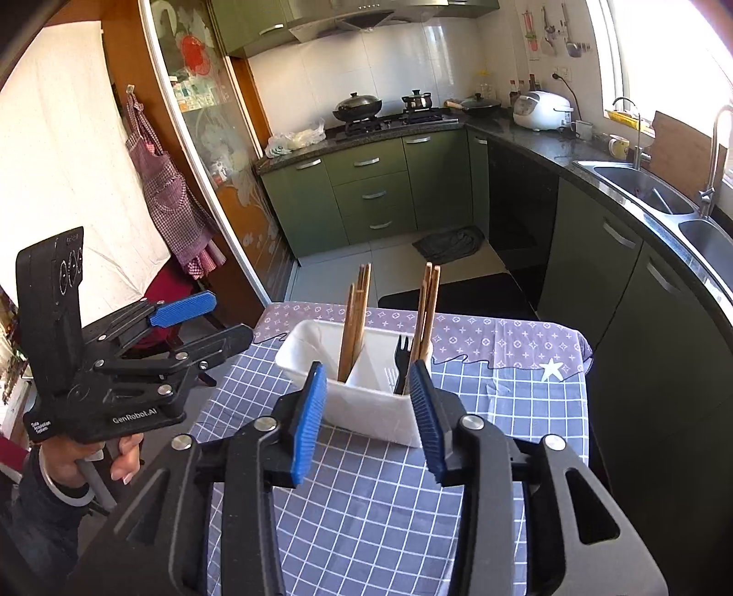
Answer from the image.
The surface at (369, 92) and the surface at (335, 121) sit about 0.33 meters from each other.
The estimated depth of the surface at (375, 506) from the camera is 0.27 meters.
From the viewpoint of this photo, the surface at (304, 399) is 0.09 meters away.
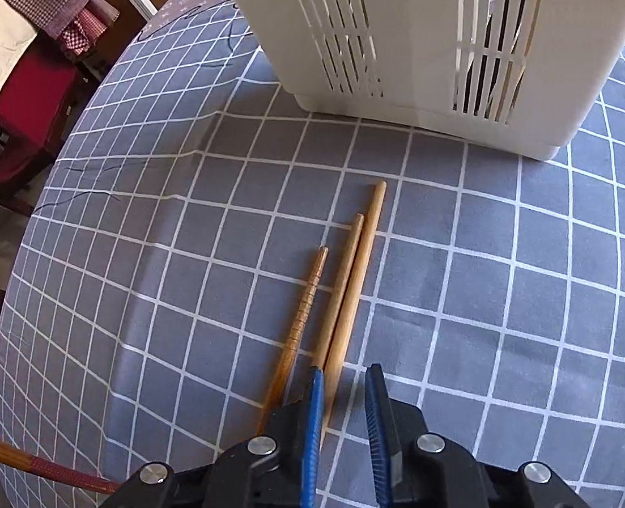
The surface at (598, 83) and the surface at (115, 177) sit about 0.26 meters from each other.
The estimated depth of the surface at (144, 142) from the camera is 0.21 meters.
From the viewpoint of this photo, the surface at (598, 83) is 0.07 meters away.
